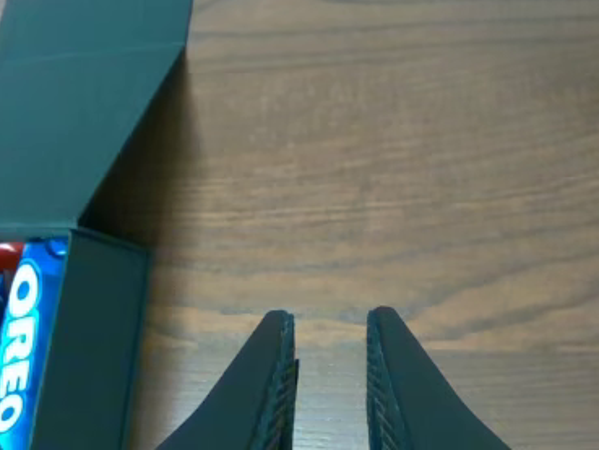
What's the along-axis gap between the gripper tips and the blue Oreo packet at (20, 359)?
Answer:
Approximately 13.9 cm
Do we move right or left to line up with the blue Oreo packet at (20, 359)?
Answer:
Left
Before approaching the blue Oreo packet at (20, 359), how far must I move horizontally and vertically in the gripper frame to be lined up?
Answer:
Left by 16.5 cm and down by 14.8 cm
